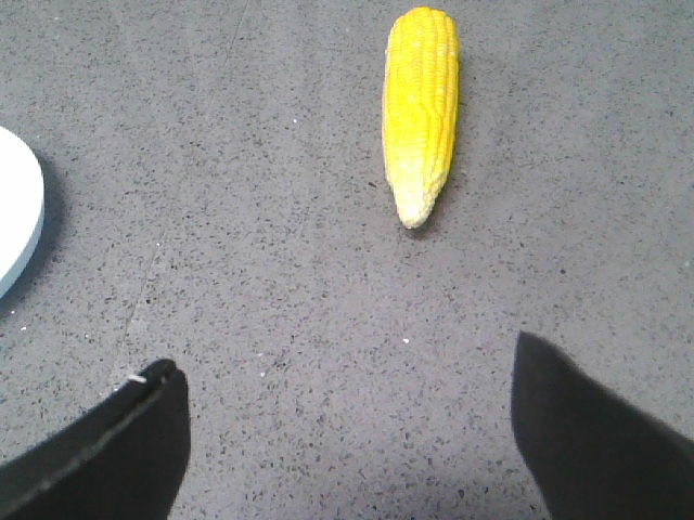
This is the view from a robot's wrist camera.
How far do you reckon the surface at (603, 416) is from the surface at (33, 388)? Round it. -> Approximately 27cm.
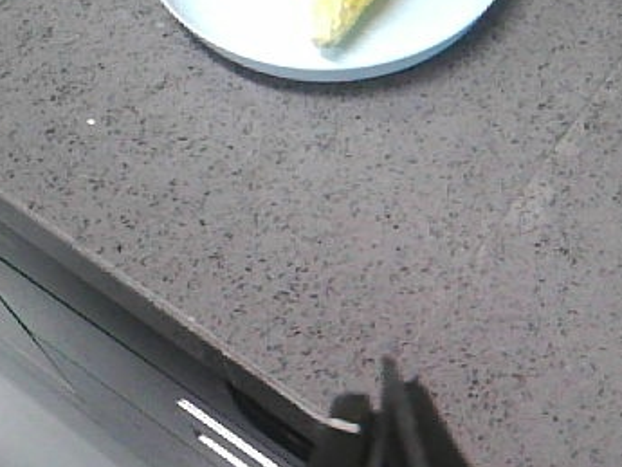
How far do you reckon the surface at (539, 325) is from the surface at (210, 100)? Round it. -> Approximately 18cm.
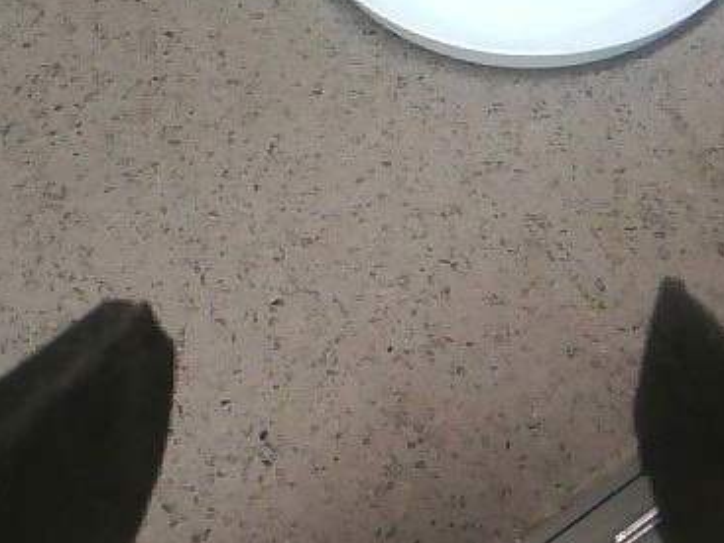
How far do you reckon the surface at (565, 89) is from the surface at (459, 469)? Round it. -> Approximately 14cm.
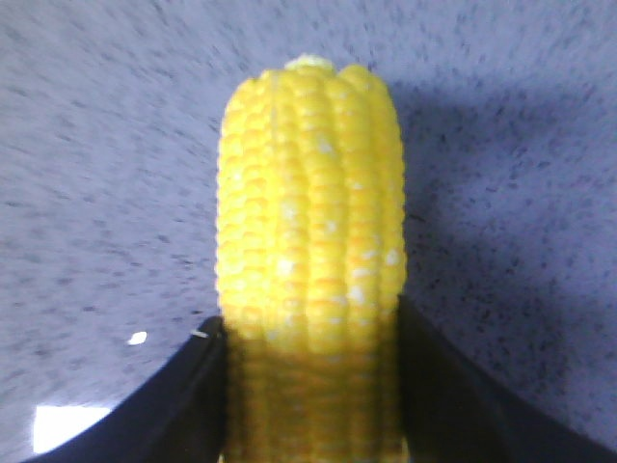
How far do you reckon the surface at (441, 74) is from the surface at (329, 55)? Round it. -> Approximately 5cm.
